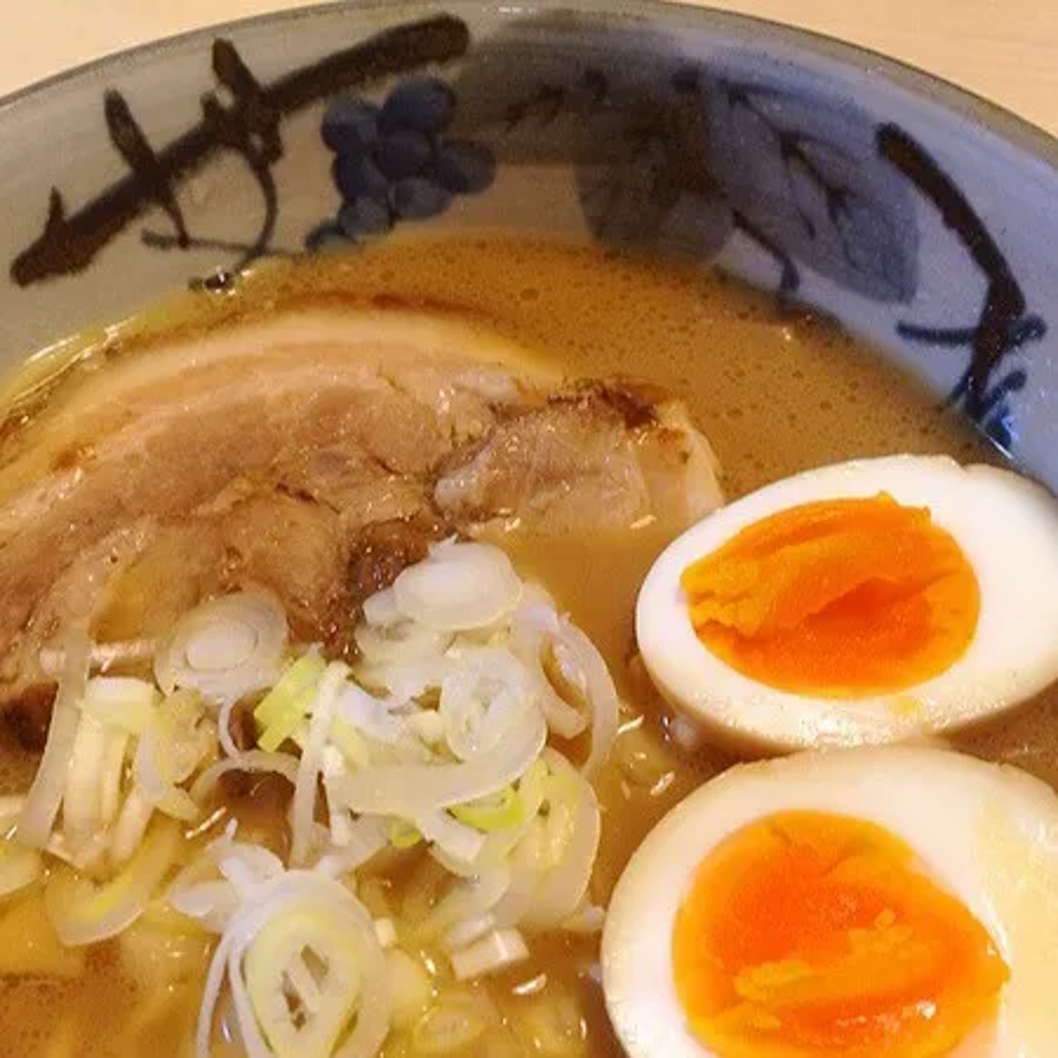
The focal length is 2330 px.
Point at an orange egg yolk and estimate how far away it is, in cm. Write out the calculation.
Position in the image: (838, 598)
Endpoints: (690, 603), (979, 596)
Apparent size = sqrt((979 - 690)**2 + (603 - 596)**2) = 289 px
Actual size ~ 3.4 cm
Depth = focal length * actual size / apparent size = 2330 * 3.4 / 289 = 27.4 cm
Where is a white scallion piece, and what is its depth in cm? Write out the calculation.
Position in the image: (57, 744)
Endpoints: (31, 847), (83, 631)
Apparent size = sqrt((83 - 31)**2 + (847 - 631)**2) = 222 px
Actual size ~ 2.6 cm
Depth = focal length * actual size / apparent size = 2330 * 2.6 / 222 = 27.3 cm
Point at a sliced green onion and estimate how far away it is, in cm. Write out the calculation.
Position in the image: (288, 701)
Endpoints: (262, 748), (318, 654)
Apparent size = sqrt((318 - 262)**2 + (748 - 654)**2) = 109 px
Actual size ~ 1.3 cm
Depth = focal length * actual size / apparent size = 2330 * 1.3 / 109 = 27.8 cm
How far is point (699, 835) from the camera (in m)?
0.262
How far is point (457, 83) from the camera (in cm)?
32.0
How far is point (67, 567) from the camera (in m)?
0.295
